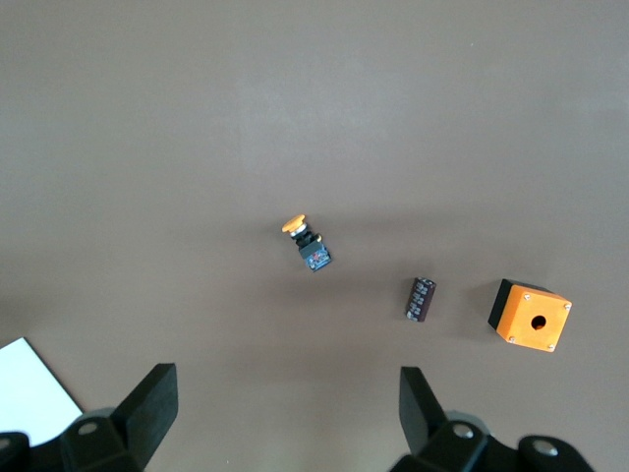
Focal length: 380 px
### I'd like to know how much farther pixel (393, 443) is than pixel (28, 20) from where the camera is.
Roughly 122 millimeters farther from the camera.

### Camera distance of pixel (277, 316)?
598 millimeters from the camera.

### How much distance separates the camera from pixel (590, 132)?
Its depth is about 533 millimeters.

